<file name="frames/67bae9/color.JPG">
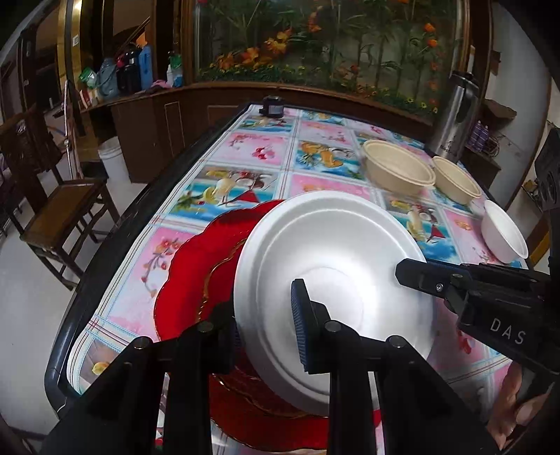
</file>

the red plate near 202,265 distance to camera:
16.3 centimetres
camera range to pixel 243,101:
118.2 centimetres
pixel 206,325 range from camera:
7.9 centimetres
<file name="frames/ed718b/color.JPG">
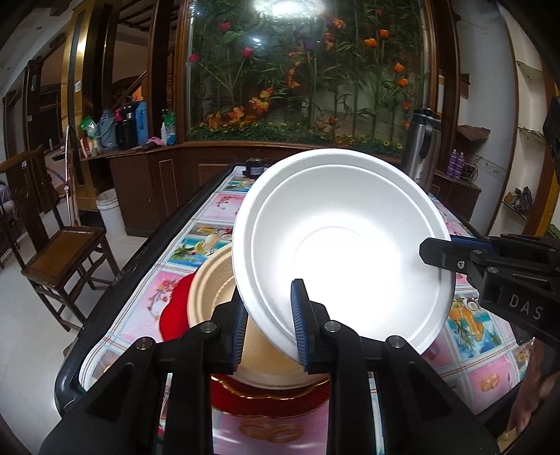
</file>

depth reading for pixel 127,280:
26.6 centimetres
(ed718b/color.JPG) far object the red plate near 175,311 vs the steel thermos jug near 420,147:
the steel thermos jug
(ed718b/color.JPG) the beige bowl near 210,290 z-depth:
18.3 centimetres
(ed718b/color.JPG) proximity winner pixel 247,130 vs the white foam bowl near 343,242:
the white foam bowl near 343,242
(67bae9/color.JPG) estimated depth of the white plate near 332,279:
14.4 centimetres
